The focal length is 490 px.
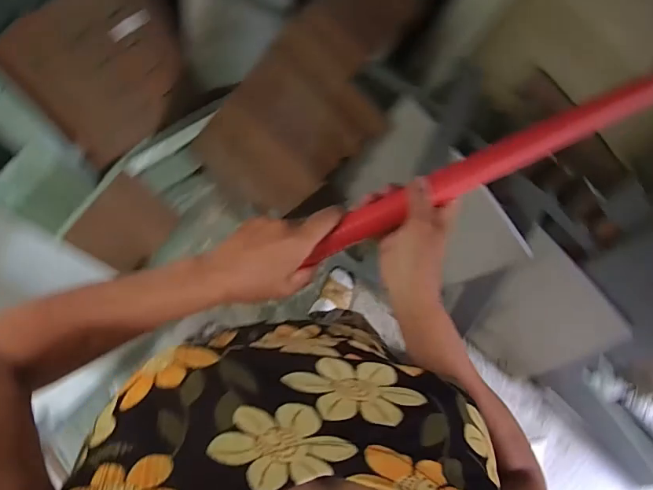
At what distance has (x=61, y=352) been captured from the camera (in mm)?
316

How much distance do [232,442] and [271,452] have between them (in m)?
0.021

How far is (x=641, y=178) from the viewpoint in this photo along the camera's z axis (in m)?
0.825

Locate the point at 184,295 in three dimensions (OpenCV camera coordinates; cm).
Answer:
(-11.6, 4.1, 38.5)

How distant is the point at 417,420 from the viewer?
282mm

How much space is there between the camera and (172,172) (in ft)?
3.870

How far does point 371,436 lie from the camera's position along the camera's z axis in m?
0.261

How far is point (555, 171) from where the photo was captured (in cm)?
97.3

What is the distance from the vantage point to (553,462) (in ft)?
4.351

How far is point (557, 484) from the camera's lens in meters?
1.368

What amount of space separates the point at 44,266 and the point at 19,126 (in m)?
0.398

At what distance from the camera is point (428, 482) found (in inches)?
9.39

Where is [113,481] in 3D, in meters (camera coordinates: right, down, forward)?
(-0.099, 0.117, 0.201)

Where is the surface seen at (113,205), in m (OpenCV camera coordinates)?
(-0.483, -0.093, 1.037)

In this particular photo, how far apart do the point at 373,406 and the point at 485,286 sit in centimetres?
91.5
